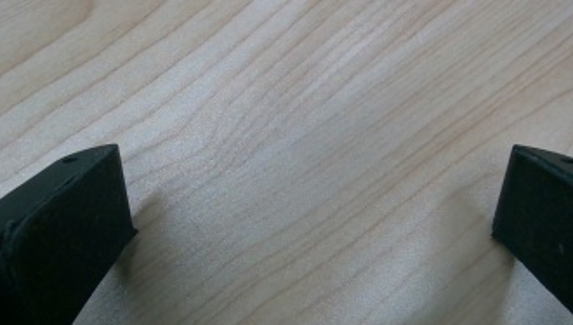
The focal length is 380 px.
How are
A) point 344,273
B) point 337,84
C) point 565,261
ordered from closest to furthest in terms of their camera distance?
point 565,261 < point 344,273 < point 337,84

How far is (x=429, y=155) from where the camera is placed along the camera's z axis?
0.342 ft

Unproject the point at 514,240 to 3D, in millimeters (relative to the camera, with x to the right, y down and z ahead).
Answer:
(49, 17, 80)

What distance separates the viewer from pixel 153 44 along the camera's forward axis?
0.388 feet

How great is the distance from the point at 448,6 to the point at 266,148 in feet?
0.259

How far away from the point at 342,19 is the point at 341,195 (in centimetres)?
6.0

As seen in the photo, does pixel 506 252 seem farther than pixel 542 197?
Yes

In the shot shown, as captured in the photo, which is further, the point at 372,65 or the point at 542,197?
the point at 372,65

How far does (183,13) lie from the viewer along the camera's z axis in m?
0.123

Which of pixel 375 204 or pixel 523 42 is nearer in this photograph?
pixel 375 204

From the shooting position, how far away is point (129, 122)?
0.352 feet

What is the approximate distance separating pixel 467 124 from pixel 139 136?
9.3cm

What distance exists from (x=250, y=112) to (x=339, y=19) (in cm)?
4.4

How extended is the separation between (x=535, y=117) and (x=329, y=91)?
0.061 m

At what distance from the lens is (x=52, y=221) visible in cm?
6.2

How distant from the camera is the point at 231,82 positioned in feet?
0.370

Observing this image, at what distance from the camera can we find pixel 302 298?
3.51 inches

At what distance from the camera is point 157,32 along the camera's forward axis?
120 mm

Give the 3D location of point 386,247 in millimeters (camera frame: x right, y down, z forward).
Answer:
(25, 21, 94)

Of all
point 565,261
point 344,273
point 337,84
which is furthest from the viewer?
point 337,84

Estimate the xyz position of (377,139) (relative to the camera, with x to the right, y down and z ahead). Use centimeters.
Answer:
(2.6, -0.6, 10.6)

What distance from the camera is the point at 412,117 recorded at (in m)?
0.109
